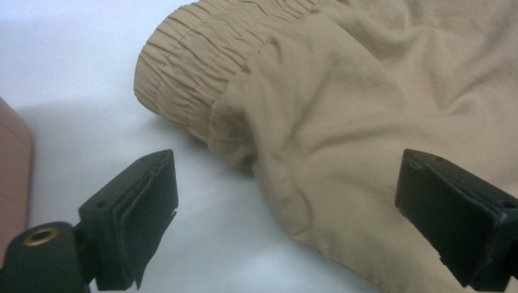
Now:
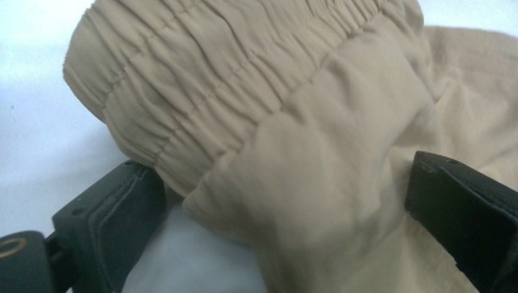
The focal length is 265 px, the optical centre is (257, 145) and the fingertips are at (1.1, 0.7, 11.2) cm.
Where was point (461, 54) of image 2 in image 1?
[434, 5]
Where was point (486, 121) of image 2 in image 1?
[464, 56]
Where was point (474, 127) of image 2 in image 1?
[450, 62]
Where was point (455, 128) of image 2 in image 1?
[431, 66]
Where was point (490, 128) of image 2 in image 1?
[466, 60]
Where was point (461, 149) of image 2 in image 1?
[438, 83]
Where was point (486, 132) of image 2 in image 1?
[462, 64]
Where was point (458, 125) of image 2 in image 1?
[434, 63]
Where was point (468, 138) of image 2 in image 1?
[444, 72]
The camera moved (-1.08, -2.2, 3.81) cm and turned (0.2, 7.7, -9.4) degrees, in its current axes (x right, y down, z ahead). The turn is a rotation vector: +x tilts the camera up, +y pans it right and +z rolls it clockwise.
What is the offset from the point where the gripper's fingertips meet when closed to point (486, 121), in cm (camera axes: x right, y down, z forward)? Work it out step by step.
Match in image 1: (464, 56)
Lens distortion: small
Without the rotation = (464, 56) rotated by (-0.2, -7.7, 9.4) degrees = (422, 94)
Shift in x = 422 - 486 = -64 px
Pixels from centre = 422 - 257 = 165 px
Depth = (focal length · move right - pixels from centre · move ahead) / shift = (265 · (-1.08) - 165 · 3.81) / (-64) = (-286.2 - 628.65) / (-64) = -914.85 / (-64) = 14.3 cm
Right of the camera = (x - centre x) · depth / focal length = (486 - 257) · 14.3 / 265 = 12.4 cm
Down from the camera = (y - centre y) · depth / focal length = (121 - 145) · 14.3 / 265 = -1.3 cm
Offset = (right, down, depth) - fingertips = (12.4, -1.3, 14.3) - (1.1, 0.7, 11.2) = (11.3, -2.0, 3.1) cm
If I closed now, would that point be between the fingertips? no
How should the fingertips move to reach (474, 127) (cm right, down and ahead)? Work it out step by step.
Match in image 1: (450, 62)
Lens distortion: small
Without the rotation = (450, 62) rotated by (-0.2, -7.7, 9.4) degrees = (410, 97)
Shift in x = 410 - 474 = -64 px
Pixels from centre = 410 - 257 = 153 px
Depth = (focal length · move right - pixels from centre · move ahead) / shift = (265 · (-1.08) - 153 · 3.81) / (-64) = (-286.2 - 582.93) / (-64) = -869.13 / (-64) = 13.6 cm
Right of the camera ≈ 11.3 cm
Down from the camera ≈ -1.0 cm
Offset = (right, down, depth) - fingertips = (11.3, -1.0, 13.6) - (1.1, 0.7, 11.2) = (10.2, -1.7, 2.4) cm
If I closed now, would that point be between the fingertips? no
